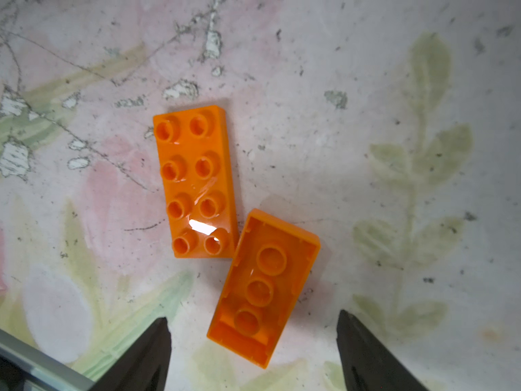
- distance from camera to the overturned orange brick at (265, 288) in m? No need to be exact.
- Around 0.10 metres.
